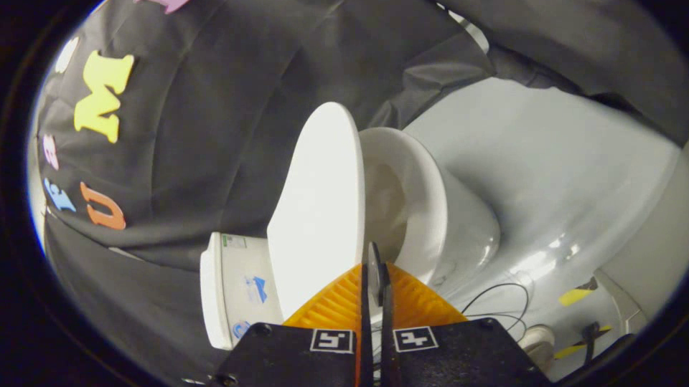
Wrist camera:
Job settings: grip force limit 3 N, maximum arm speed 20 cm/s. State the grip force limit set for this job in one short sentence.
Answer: The grip force limit is 3 N.
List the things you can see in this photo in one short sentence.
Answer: I can see a white toilet with its lid up, a gripper with orange fingers and black-and-white markers, colourful letters on a black cloth, a grey floor and some cables.
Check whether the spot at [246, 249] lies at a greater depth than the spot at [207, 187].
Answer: no
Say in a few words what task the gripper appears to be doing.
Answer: Moving a toilet's lid or seat
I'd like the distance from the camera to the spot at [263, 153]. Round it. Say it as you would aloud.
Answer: seventy-five centimetres
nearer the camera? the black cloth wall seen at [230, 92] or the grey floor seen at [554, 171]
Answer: the grey floor
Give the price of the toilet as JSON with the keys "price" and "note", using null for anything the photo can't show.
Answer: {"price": null, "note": "The photo doesn't show what the toilet cost, so I can't tell."}
